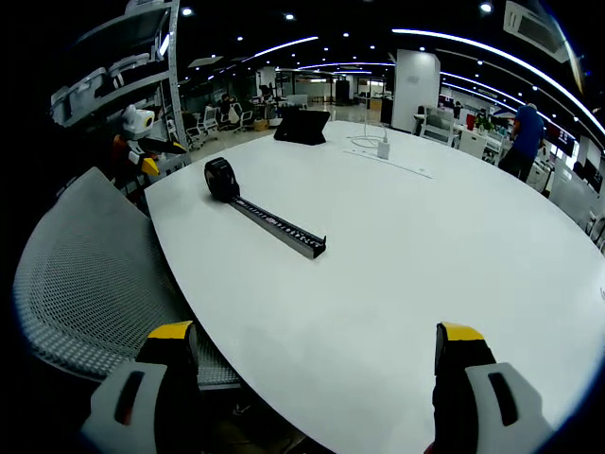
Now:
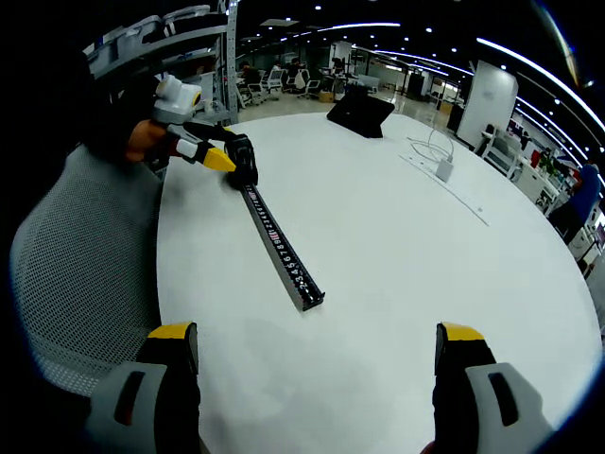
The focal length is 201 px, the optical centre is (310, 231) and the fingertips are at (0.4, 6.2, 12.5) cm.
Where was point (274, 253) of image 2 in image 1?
[275, 231]
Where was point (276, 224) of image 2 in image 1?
[269, 213]
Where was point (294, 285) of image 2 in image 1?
[300, 243]
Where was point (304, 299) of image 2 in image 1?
[312, 247]
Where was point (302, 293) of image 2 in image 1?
[308, 245]
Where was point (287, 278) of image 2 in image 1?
[292, 242]
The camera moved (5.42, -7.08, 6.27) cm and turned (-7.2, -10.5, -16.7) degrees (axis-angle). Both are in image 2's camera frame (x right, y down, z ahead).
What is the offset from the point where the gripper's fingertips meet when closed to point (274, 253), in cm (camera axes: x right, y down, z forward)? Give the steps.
Match in image 1: (275, 231)
Lens distortion: small
Corrected for the turn = (275, 231) rotated by (7.2, 10.5, 16.7) degrees = (317, 201)
Parallax in y = 201 - 253 = -52 px
Pixels from centre = 201 - 231 = -30 px
Depth = (focal length * move down - pixels from centre * move ahead) / parallax = (201 * (-7.08) - (-30) * 6.27) / (-52) = (-1423.08 - (-188.1)) / (-52) = -1234.98 / (-52) = 23.7 cm
Right of the camera = (x - centre x) * depth / focal length = (274 - 310) * 23.7 / 201 = -4.2 cm
Down from the camera = (y - centre y) * depth / focal length = (253 - 231) * 23.7 / 201 = 2.6 cm
Offset = (right, down, depth) - fingertips = (-4.2, 2.6, 23.7) - (0.4, 6.2, 12.5) = (-4.6, -3.6, 11.2) cm
Is that point where the fingertips would close? no
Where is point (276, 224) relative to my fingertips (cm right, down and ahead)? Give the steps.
Match in image 1: (269, 213)
Lens distortion: small
Corrected for the turn = (269, 213) rotated by (7.2, 10.5, 16.7) degrees = (316, 182)
Parallax in y = 182 - 224 = -42 px
Pixels from centre = 182 - 231 = -49 px
Depth = (focal length * move down - pixels from centre * move ahead) / parallax = (201 * (-7.08) - (-49) * 6.27) / (-42) = (-1423.08 - (-307.23)) / (-42) = -1115.85 / (-42) = 26.6 cm
Right of the camera = (x - centre x) * depth / focal length = (276 - 310) * 26.6 / 201 = -4.5 cm
Down from the camera = (y - centre y) * depth / focal length = (224 - 231) * 26.6 / 201 = -0.9 cm
Offset = (right, down, depth) - fingertips = (-4.5, -0.9, 26.6) - (0.4, 6.2, 12.5) = (-4.9, -7.1, 14.1) cm
Is that point where the fingertips would close? no
